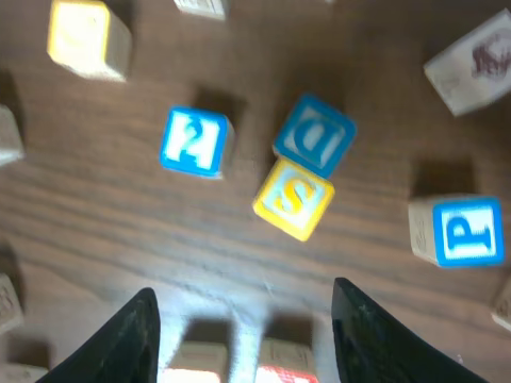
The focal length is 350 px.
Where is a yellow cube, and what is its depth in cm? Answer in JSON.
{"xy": [295, 196], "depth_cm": 16.5}
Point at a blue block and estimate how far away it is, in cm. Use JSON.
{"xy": [467, 218], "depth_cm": 15.7}
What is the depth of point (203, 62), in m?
0.199
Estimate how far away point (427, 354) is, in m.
0.061
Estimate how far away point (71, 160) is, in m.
0.208
